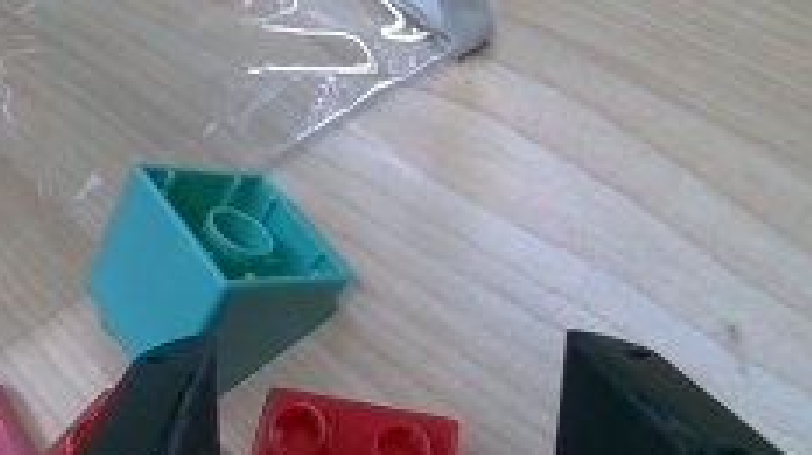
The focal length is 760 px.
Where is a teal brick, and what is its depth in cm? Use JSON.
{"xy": [211, 264], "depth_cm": 12.2}
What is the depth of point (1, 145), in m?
0.179
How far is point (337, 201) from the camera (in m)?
0.159
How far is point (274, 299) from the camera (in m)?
0.130
